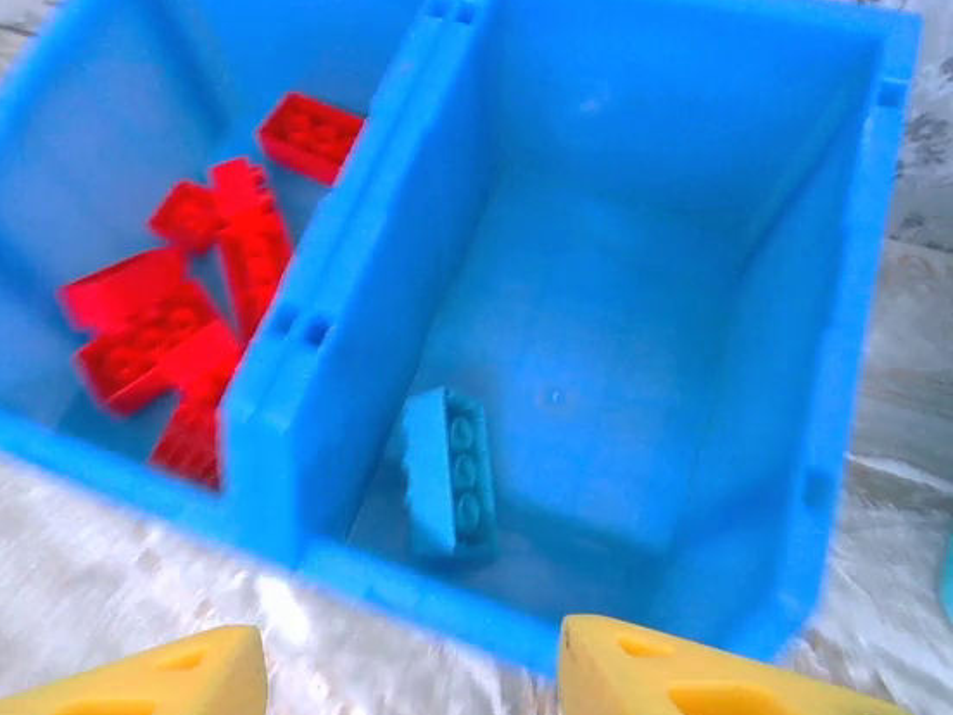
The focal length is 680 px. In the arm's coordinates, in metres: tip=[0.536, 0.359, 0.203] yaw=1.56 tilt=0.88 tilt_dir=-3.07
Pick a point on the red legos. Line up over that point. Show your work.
Red legos: pixel (194, 335)
Where the gripper would land: (458, 685)
Offset right in the image ≈ -0.107 m
Offset up in the image ≈ 0.142 m
Image right, in the arm's axes = (cos(yaw), sin(yaw)) = (cos(1.56), sin(1.56)) = (0.011, 1.000)
Image up, in the arm's axes = (-sin(yaw), cos(yaw)) = (-1.000, 0.011)
Move = offset right · image right + offset up · image up = -0.107 · (0.011, 1.000) + 0.142 · (-1.000, 0.011) = (-0.143, -0.105) m
Target = tip + move = (0.536, 0.359) + (-0.143, -0.105) = (0.393, 0.254) m
Length of the move = √((-0.143)² + (-0.105)²) = 0.177 m
Lined up already (within 0.02 m)? 0.177 ≥ 0.02, so no
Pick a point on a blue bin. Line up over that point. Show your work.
Blue bin: pixel (824, 499)
Where the gripper would land: (458, 685)
Offset right in the image ≈ 0.099 m
Offset up in the image ≈ 0.038 m
Image right, in the arm's axes = (cos(yaw), sin(yaw)) = (cos(1.56), sin(1.56)) = (0.011, 1.000)
Image up, in the arm's axes = (-sin(yaw), cos(yaw)) = (-1.000, 0.011)
Move = offset right · image right + offset up · image up = 0.099 · (0.011, 1.000) + 0.038 · (-1.000, 0.011) = (-0.037, 0.099) m
Target = tip + move = (0.536, 0.359) + (-0.037, 0.099) = (0.499, 0.458) m
Length of the move = √((-0.037)² + 0.099²) = 0.106 m
Lined up already (within 0.02 m)? 0.106 ≥ 0.02, so no
